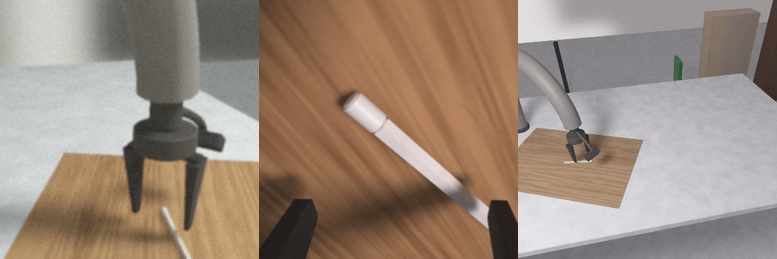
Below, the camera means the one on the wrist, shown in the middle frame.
### How much more must the gripper move forward for its fingers to be level with the pencil @ (415, 155) in inches? Answer in a sentence.
It's 0.4 inches.

